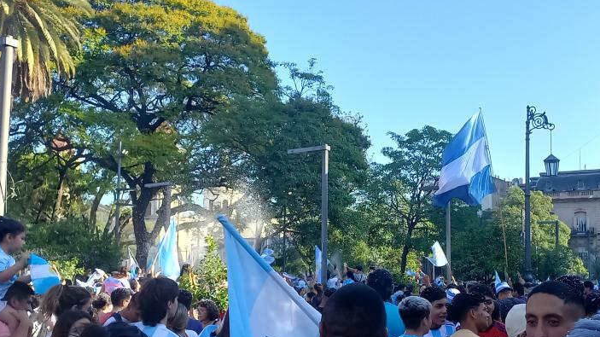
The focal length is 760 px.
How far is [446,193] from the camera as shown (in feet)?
64.8

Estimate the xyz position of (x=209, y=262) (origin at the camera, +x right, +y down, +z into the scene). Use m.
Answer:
(-2.13, 2.24, 18.21)

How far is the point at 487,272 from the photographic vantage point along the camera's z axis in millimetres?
46445

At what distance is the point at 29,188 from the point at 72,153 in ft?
8.90

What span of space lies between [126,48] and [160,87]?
2.43 m

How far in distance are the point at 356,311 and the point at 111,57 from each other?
122ft

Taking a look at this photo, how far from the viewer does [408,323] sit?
18.6 feet

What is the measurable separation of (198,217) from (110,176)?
4.90 metres

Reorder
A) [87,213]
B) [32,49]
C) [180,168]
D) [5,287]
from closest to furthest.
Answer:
[5,287] → [32,49] → [180,168] → [87,213]

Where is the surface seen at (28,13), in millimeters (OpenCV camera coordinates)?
(-10202, -5849, 30221)

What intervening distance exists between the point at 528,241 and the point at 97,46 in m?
24.6

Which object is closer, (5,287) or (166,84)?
(5,287)

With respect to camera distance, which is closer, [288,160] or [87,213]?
[288,160]

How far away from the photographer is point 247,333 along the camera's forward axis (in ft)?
12.0

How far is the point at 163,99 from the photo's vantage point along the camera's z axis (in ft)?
130

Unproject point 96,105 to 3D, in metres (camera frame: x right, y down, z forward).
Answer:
(-10.15, -3.13, 39.45)

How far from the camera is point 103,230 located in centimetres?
3876

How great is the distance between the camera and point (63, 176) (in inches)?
1618

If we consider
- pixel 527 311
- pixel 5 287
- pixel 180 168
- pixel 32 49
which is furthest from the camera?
pixel 180 168

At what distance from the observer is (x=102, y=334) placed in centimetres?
318

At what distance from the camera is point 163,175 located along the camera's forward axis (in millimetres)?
37663

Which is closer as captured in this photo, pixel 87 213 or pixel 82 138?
pixel 82 138

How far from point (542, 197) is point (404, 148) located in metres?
26.8
